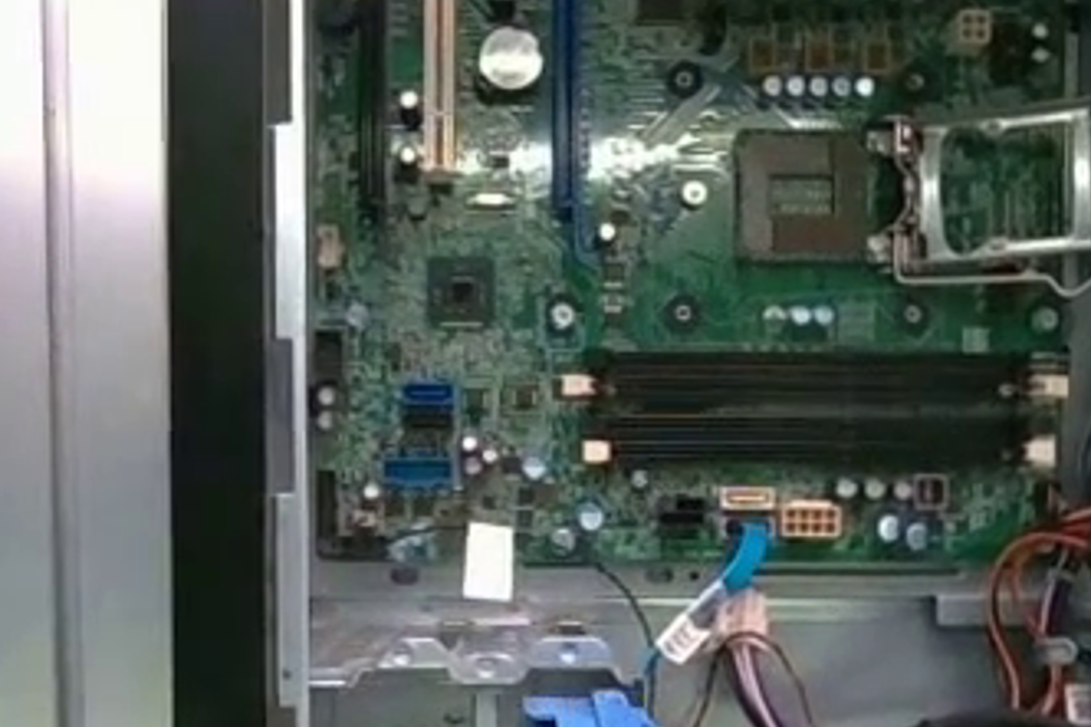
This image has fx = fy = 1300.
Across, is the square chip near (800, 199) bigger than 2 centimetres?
Yes
